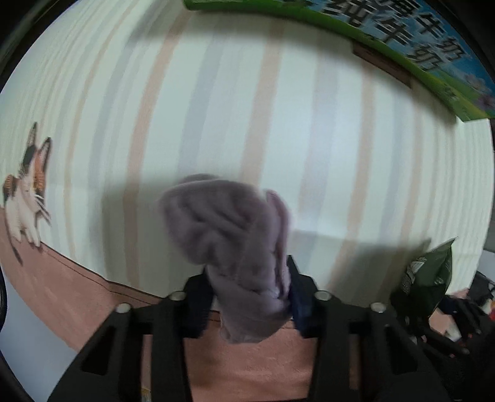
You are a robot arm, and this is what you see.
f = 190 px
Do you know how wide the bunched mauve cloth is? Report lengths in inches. ~2.0 inches
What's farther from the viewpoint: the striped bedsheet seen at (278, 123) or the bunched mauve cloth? The striped bedsheet
